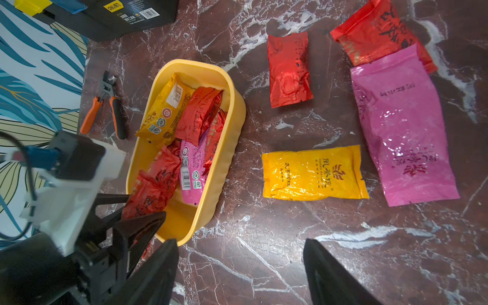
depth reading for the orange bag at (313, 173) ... 19 centimetres
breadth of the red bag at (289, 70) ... 5 centimetres
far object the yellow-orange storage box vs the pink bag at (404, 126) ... the yellow-orange storage box
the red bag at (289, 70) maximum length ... 9 centimetres
